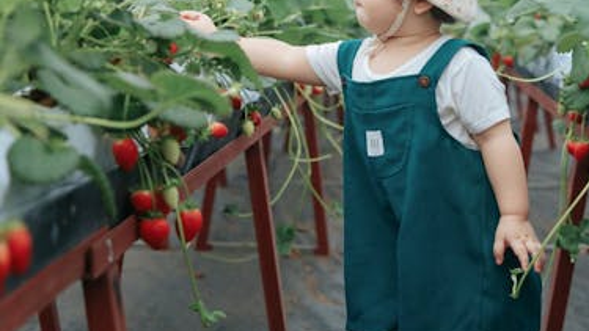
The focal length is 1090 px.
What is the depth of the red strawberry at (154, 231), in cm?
132.5
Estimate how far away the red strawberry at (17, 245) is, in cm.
85.8
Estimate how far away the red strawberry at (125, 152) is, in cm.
122.2
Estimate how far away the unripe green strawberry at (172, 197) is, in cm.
134.8
